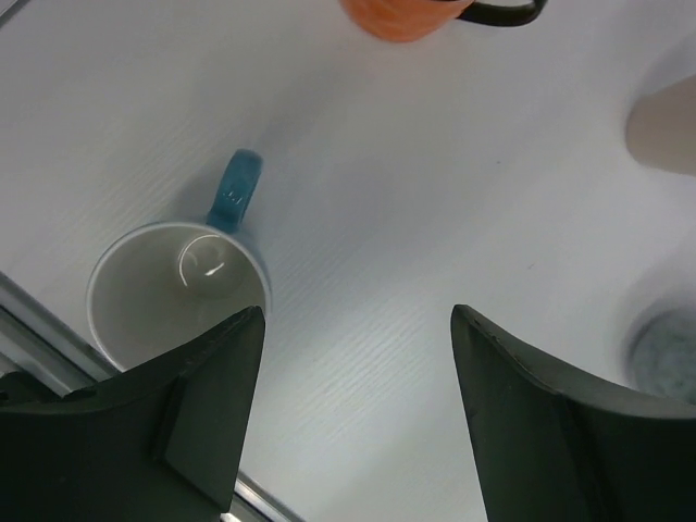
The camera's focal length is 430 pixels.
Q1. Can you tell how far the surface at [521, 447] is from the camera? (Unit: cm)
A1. 8 cm

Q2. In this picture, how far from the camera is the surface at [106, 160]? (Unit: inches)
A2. 11 in

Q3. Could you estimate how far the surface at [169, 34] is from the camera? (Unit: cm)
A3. 26 cm

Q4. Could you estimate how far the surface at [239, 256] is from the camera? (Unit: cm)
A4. 29 cm

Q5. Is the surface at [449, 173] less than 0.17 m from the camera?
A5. Nope

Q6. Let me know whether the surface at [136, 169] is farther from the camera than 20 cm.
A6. Yep

